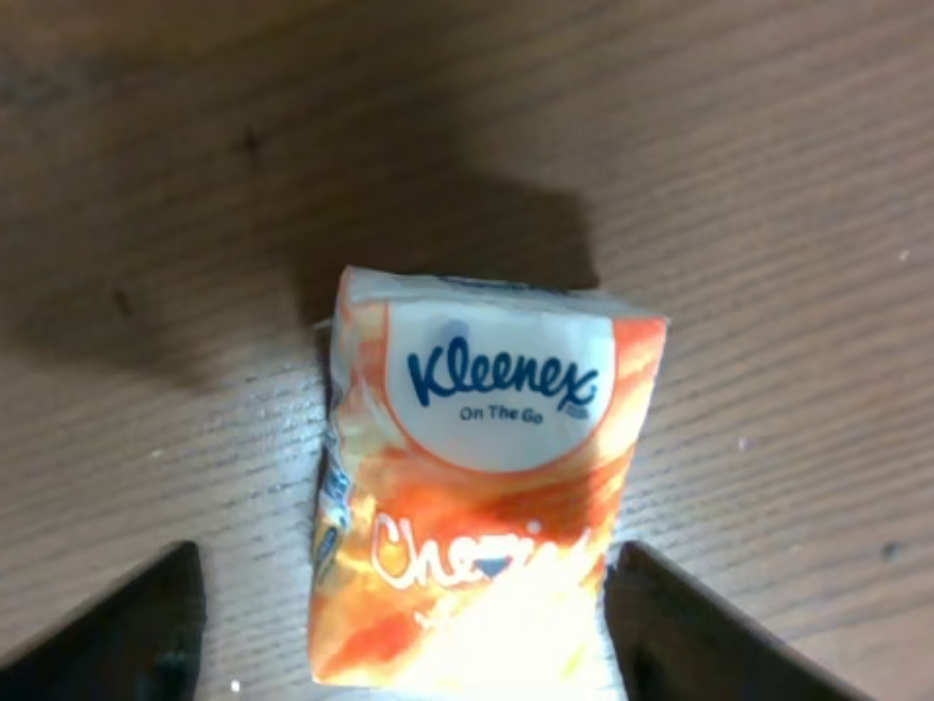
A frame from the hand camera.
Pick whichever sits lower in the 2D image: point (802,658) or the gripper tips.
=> Point (802,658).
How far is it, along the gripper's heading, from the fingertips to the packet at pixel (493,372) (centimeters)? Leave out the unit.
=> 1.0
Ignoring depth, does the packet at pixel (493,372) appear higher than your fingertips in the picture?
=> Yes.
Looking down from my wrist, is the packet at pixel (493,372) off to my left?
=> No.
